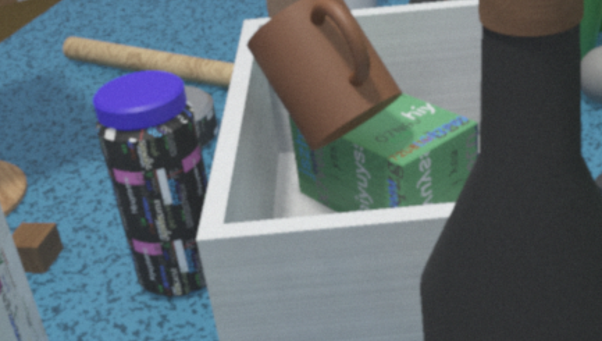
Prompt: How far into the scene is the block seen at x=38, y=245, counting from the camera in cm? Format: JSON
Response: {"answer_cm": 67.0}

Prompt: Find the depth of the point at x=196, y=114. Measure in cm. Format: JSON
Response: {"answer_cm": 79.3}

Prompt: Give me the range from the camera to the point at x=352, y=301. Measure in cm. Format: JSON
Response: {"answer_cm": 49.5}

